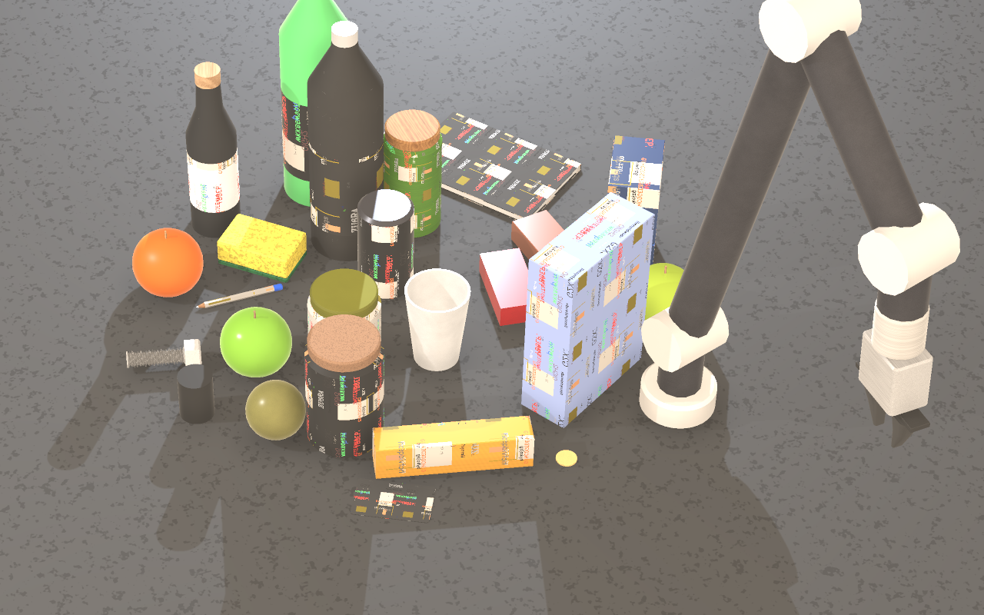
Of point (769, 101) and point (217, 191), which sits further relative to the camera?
point (217, 191)

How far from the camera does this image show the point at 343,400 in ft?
8.700

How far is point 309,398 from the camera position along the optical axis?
268.0 cm

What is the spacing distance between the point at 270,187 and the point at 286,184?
28 millimetres

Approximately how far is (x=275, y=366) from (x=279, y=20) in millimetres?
708

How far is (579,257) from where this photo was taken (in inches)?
104.16

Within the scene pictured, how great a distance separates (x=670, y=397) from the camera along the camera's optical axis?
2.754m

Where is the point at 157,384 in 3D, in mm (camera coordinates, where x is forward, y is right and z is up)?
(2796, -379, -88)

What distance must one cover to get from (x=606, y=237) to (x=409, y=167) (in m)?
0.342

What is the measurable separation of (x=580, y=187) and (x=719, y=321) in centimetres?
42.9

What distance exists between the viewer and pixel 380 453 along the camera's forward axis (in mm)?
2671

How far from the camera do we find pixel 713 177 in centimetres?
310.1

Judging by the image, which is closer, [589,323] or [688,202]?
[589,323]

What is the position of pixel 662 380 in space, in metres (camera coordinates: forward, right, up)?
(2.753, 0.190, -0.081)

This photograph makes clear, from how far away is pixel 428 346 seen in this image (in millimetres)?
2795

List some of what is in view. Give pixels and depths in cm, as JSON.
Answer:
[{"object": "book", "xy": [500, 168], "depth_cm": 308.5}, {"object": "block", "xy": [506, 284], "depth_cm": 289.9}]

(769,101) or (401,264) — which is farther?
(401,264)

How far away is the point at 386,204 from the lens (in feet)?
9.361
